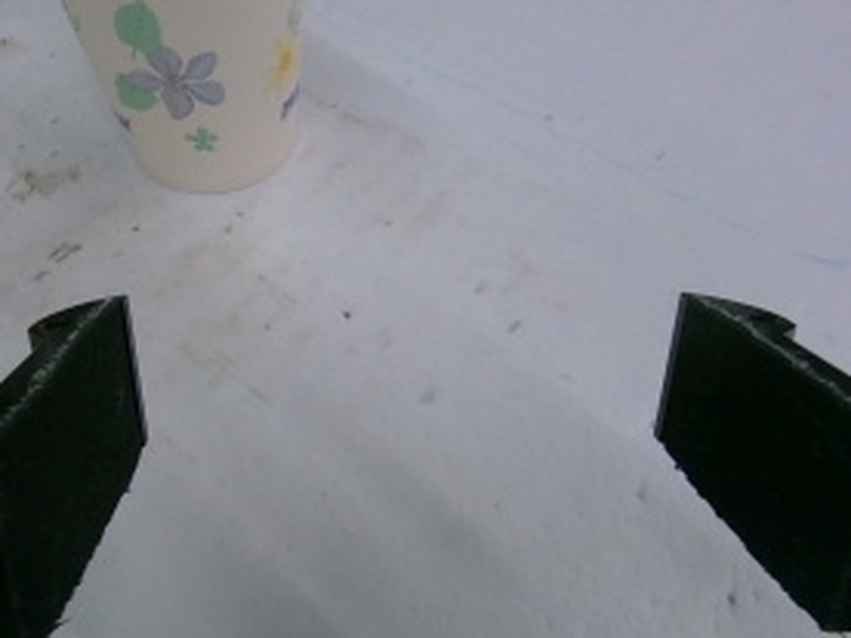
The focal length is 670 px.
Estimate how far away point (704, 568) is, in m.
0.144
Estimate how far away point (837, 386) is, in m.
0.075
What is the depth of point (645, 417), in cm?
16.3
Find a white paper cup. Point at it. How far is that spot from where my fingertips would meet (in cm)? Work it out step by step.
Where the fingertips would meet: pixel (400, 420), depth ~ 11.2 cm
White paper cup: pixel (192, 57), depth ~ 16.1 cm
Forward = object depth - fingertip depth = 16.1 - 11.2 = 4.9 cm
Right of the fingertips ~ -4.6 cm
Down from the fingertips ~ -8.4 cm
Distance = sqrt(forward**2 + right**2 + down**2) = sqrt(4.9**2 + (-4.6)**2 + (-8.4)**2) = 10.8 cm
